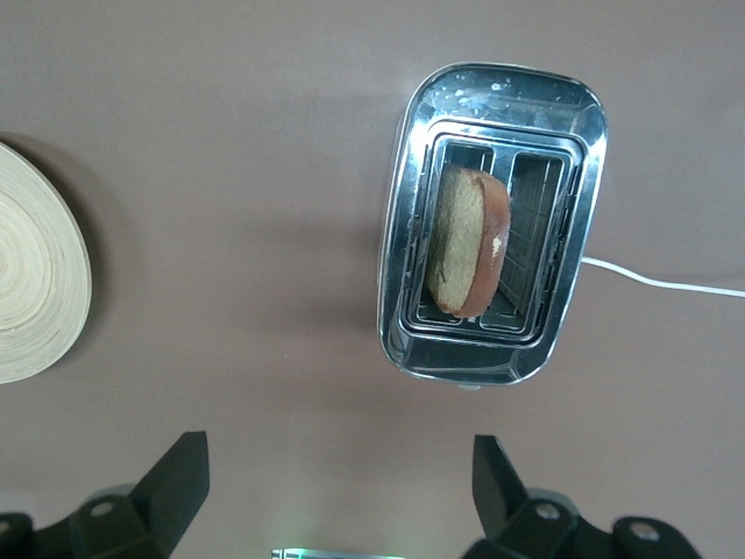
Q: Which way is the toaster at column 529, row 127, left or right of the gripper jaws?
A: Right, I think.
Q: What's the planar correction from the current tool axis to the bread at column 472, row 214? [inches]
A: It's 3.1 inches right and 3.5 inches up in the gripper's frame.
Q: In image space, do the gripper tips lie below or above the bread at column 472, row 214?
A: In the photo, the gripper tips are below the bread at column 472, row 214.
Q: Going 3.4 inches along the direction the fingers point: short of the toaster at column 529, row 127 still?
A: Yep.
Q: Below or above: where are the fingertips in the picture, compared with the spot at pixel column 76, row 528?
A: In the picture, the fingertips are above the spot at pixel column 76, row 528.
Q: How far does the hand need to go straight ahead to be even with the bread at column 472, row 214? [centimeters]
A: 15.7 centimeters from the fingertips.
